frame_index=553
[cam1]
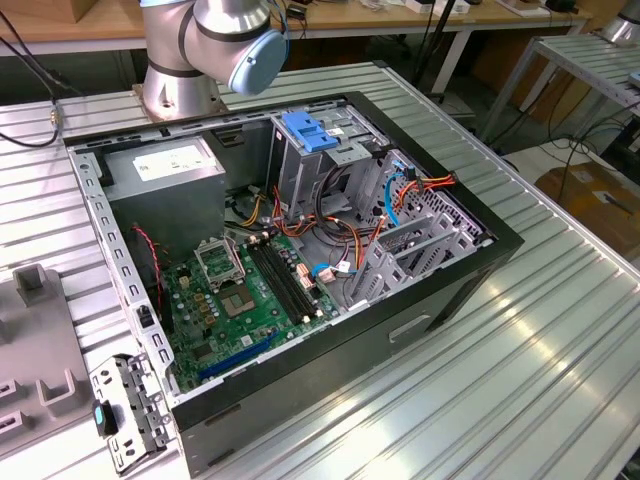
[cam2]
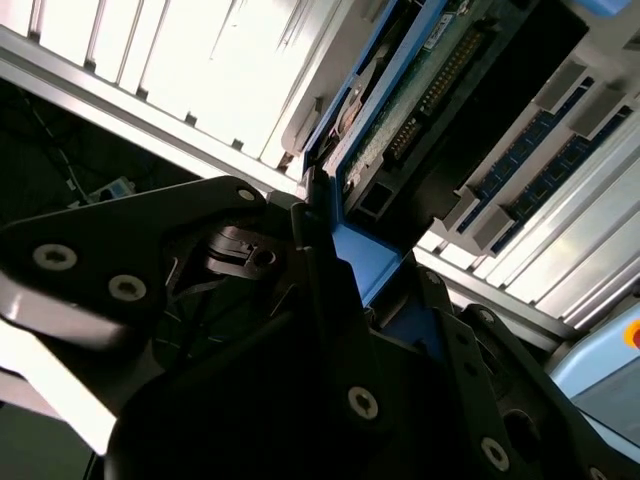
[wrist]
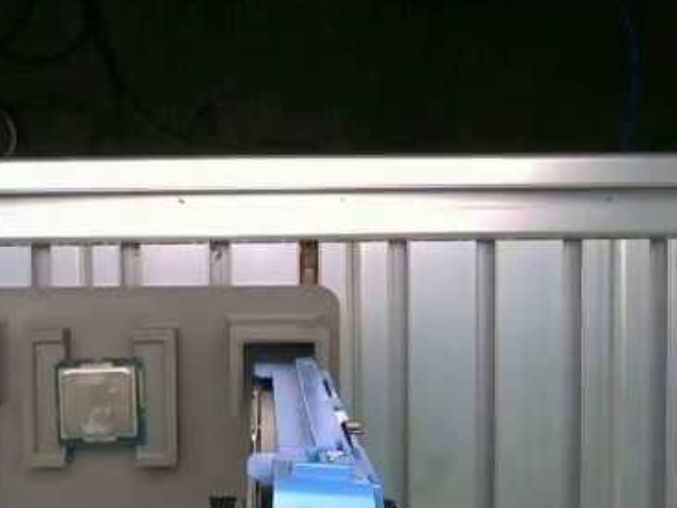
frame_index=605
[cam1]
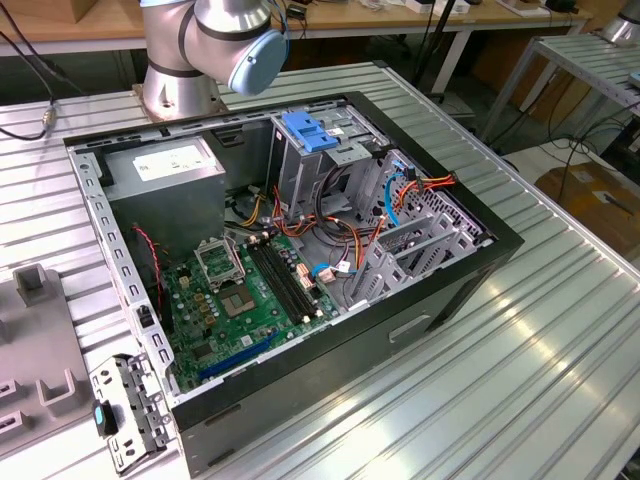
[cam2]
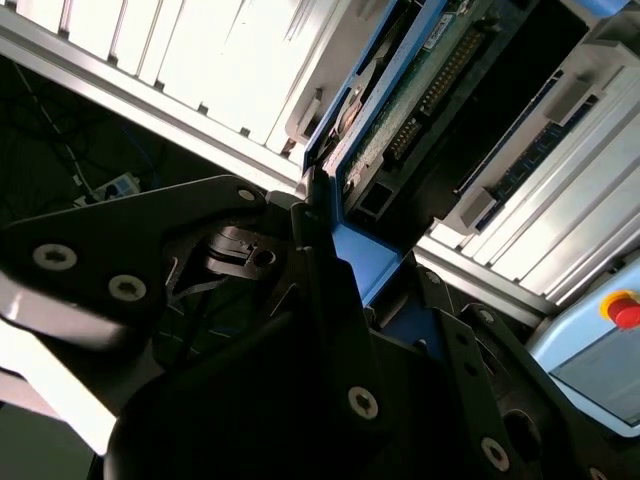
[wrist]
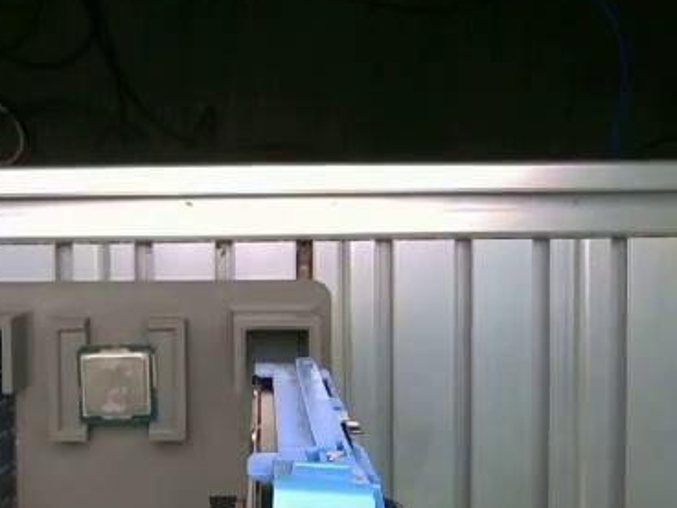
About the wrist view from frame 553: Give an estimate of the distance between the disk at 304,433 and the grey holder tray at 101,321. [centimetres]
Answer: 16.2 cm.
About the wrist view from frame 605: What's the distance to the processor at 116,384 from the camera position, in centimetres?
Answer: 34.3 cm.
